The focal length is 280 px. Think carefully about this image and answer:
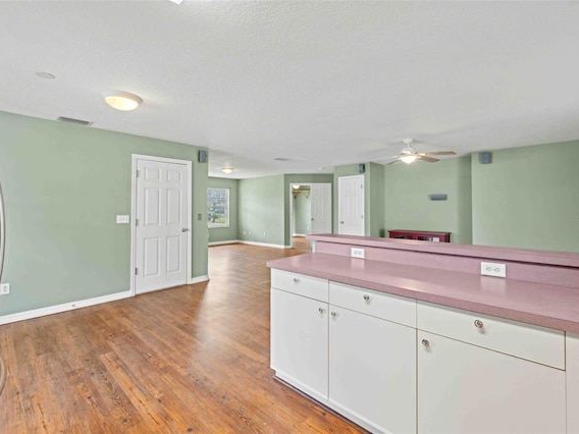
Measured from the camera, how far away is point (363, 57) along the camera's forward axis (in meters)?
2.12

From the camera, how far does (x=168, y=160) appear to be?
4.51m

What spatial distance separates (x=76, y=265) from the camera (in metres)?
3.66

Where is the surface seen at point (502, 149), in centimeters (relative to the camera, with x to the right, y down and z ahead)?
(411, -131, 542)

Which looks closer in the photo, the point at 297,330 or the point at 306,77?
the point at 297,330

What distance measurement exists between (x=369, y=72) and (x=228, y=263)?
5353mm

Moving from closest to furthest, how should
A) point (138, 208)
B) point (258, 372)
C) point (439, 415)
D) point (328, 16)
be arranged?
point (439, 415), point (328, 16), point (258, 372), point (138, 208)

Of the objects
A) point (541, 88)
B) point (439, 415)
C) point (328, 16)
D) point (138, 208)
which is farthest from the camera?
point (138, 208)

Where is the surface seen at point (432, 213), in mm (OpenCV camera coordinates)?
(3388, -86, 6633)

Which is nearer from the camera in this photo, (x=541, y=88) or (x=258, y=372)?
(x=258, y=372)

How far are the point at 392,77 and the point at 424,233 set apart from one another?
4933mm

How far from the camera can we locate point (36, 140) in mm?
3356

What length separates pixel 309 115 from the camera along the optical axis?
3417 millimetres

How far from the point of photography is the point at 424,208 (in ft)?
22.1

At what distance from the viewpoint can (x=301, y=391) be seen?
1957 millimetres

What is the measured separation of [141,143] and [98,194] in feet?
3.20

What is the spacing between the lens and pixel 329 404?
1.78 meters

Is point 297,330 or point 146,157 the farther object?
point 146,157

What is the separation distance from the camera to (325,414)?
5.79 ft

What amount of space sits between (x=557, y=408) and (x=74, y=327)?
3.93 meters

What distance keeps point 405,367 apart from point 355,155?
5048 millimetres

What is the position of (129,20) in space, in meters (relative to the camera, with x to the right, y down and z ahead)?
(-0.97, -1.20, 1.71)

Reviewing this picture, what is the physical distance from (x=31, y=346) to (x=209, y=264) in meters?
3.97
